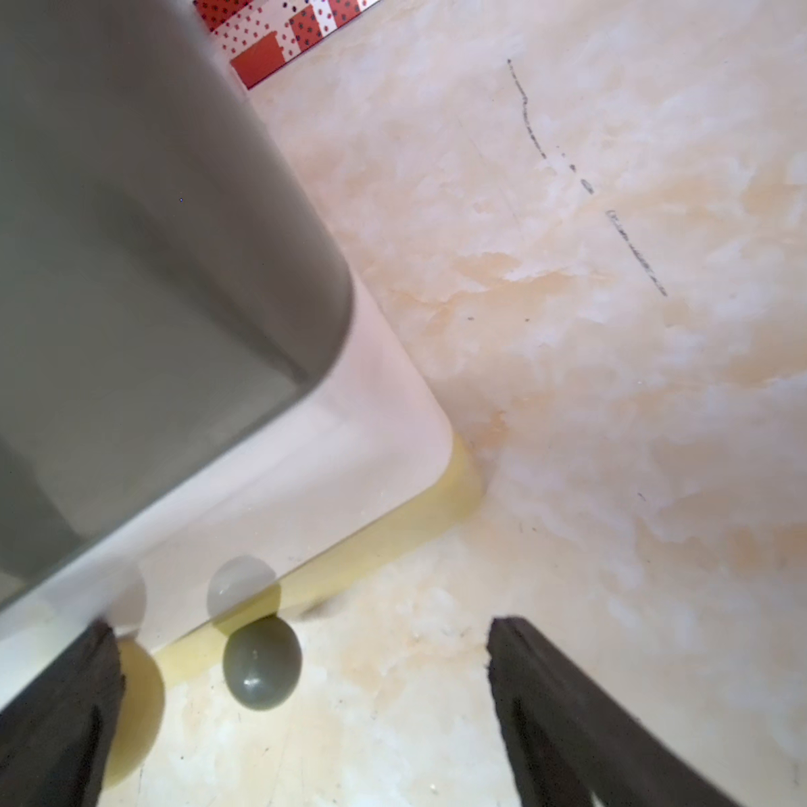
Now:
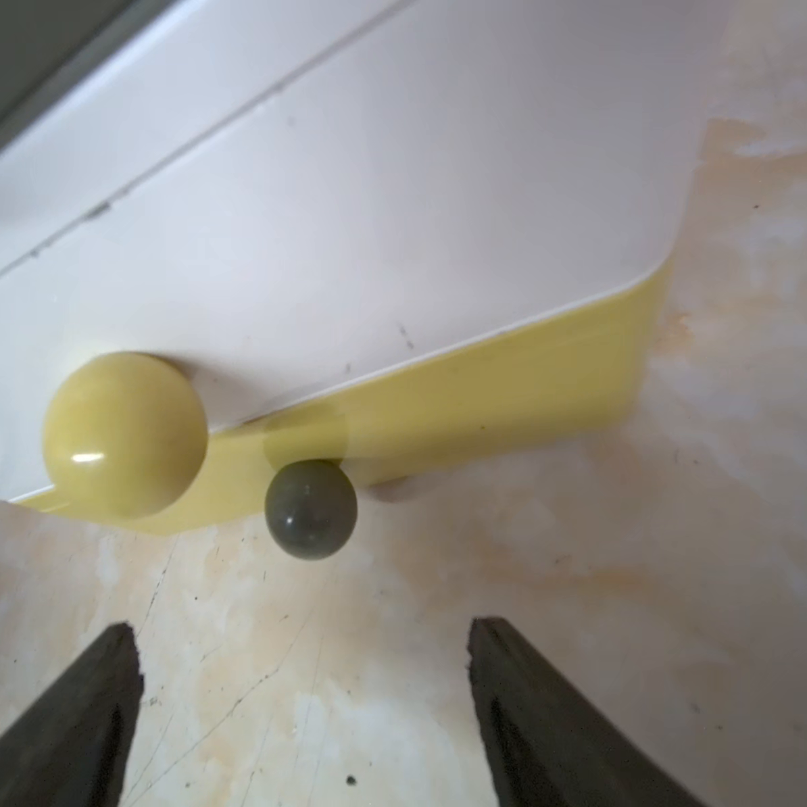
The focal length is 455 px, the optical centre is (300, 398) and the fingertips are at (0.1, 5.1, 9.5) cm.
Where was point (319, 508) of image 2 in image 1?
[269, 667]
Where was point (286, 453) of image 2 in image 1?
[234, 624]
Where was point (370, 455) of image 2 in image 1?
[299, 599]
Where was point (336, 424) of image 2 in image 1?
[273, 595]
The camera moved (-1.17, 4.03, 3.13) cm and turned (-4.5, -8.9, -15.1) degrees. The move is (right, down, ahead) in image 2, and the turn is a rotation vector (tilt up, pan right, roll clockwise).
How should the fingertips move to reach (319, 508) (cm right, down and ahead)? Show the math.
Match in image 1: (269, 667)
Lens distortion: small, but non-square pixels can throw off triangulation
Estimated depth ≈ 12.9 cm
Right of the camera ≈ 0.5 cm
Down from the camera ≈ 2.9 cm
From the fingertips = (right, down, depth) − fingertips = (0.5, 2.9, 12.9) − (0.1, 5.1, 9.5) = (0.4, -2.2, 3.4) cm
Would the fingertips close on that exact spot? no
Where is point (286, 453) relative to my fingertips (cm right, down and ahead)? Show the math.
Match in image 1: (234, 624)
Lens distortion: small, but non-square pixels can throw off triangulation
Estimated depth ≈ 13.3 cm
Right of the camera = (x − centre x) × depth / focal length = (286 − 300) × 13.3 / 455 = -0.4 cm
Down from the camera = (y − centre y) × depth / focal length = (453 − 398) × 13.3 / 455 = 1.6 cm
From the fingertips = (right, down, depth) − fingertips = (-0.4, 1.6, 13.3) − (0.1, 5.1, 9.5) = (-0.5, -3.5, 3.8) cm
Would the fingertips close on that exact spot? no
